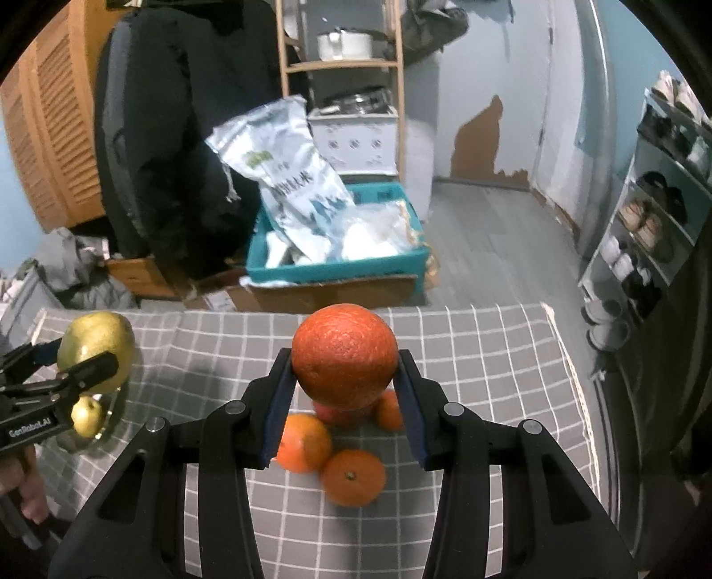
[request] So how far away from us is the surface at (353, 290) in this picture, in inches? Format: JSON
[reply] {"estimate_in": 21}
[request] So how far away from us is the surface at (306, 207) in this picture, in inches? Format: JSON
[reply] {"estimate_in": 20}
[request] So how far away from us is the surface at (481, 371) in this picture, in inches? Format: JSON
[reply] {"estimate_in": 12}
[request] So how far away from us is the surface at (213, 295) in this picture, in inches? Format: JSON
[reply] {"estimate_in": 29}
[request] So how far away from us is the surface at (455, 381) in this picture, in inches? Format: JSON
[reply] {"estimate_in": 12}
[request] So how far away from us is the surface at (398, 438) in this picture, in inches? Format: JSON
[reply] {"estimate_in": 11}
